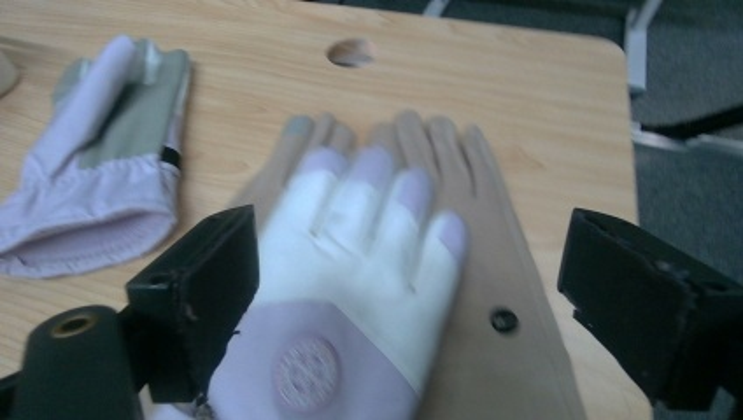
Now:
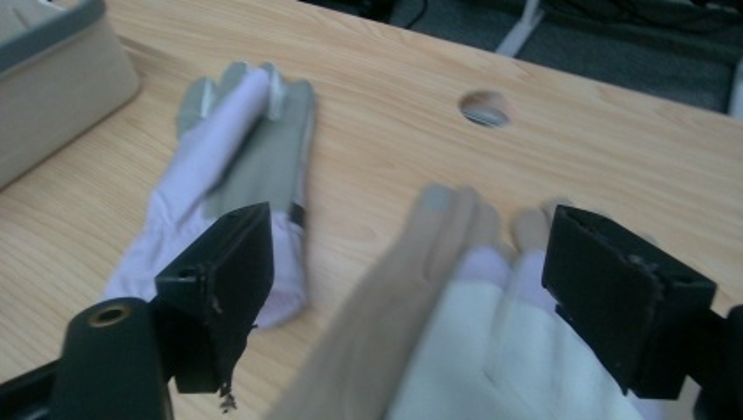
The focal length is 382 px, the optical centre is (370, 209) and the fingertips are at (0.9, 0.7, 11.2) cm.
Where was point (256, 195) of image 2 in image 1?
[128, 144]
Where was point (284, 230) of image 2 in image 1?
[154, 167]
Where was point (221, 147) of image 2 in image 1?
[91, 109]
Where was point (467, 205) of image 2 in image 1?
[323, 127]
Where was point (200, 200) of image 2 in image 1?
[74, 154]
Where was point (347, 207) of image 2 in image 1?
[222, 148]
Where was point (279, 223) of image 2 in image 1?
[149, 161]
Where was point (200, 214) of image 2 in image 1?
[75, 166]
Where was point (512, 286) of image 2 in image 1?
[344, 171]
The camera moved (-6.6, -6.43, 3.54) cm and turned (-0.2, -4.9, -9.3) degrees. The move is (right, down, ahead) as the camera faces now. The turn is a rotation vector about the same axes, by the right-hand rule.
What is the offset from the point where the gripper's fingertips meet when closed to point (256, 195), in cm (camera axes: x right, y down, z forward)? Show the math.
Same point in image 1: (128, 144)
Lens distortion: small
Without the rotation = (128, 144) rotated by (0.2, 4.9, 9.3) degrees = (184, 112)
Shift in y = 112 - 195 = -83 px
Pixels from centre = 112 - 209 = -97 px
Depth = (focal length · move down - pixels from centre · move ahead) / shift = (382 · (-6.43) - (-97) · 3.54) / (-83) = (-2456.26 - (-343.38)) / (-83) = -2112.88 / (-83) = 25.5 cm
Right of the camera = (x - centre x) · depth / focal length = (256 - 370) · 25.5 / 382 = -7.6 cm
Down from the camera = (y - centre y) · depth / focal length = (195 - 209) · 25.5 / 382 = -0.9 cm
From the fingertips = (right, down, depth) - fingertips = (-7.6, -0.9, 25.5) - (0.9, 0.7, 11.2) = (-8.5, -1.6, 14.3) cm
Is that point where the fingertips would close? no
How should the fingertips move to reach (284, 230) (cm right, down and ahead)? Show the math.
Same point in image 1: (154, 167)
Lens distortion: small
Without the rotation = (154, 167) rotated by (0.2, 4.9, 9.3) degrees = (204, 137)
Shift in y = 137 - 230 = -93 px
Pixels from centre = 137 - 209 = -72 px
Depth = (focal length · move down - pixels from centre · move ahead) / shift = (382 · (-6.43) - (-72) · 3.54) / (-93) = (-2456.26 - (-254.88)) / (-93) = -2201.38 / (-93) = 23.7 cm
Right of the camera = (x - centre x) · depth / focal length = (284 - 370) · 23.7 / 382 = -5.3 cm
Down from the camera = (y - centre y) · depth / focal length = (230 - 209) · 23.7 / 382 = 1.3 cm
From the fingertips = (right, down, depth) - fingertips = (-5.3, 1.3, 23.7) - (0.9, 0.7, 11.2) = (-6.2, 0.6, 12.5) cm
Is that point where the fingertips would close? no
